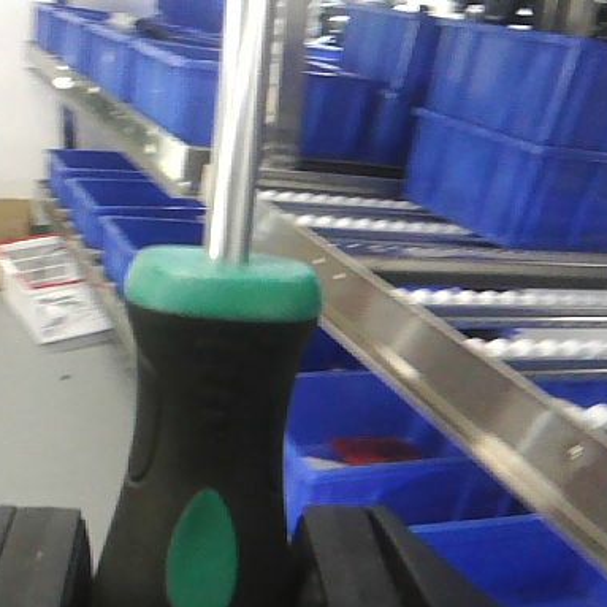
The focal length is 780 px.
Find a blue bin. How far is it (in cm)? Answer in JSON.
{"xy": [565, 91], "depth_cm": 112.4}
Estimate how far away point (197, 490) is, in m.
0.107
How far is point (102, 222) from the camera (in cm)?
229.1
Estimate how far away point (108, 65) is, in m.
1.936
